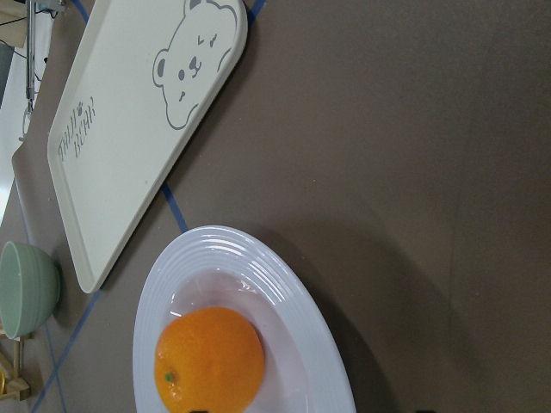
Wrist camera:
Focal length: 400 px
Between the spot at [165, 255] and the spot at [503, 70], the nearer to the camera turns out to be the spot at [503, 70].
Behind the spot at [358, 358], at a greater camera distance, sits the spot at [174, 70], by 5.4 inches.
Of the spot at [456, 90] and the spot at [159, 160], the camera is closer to the spot at [456, 90].
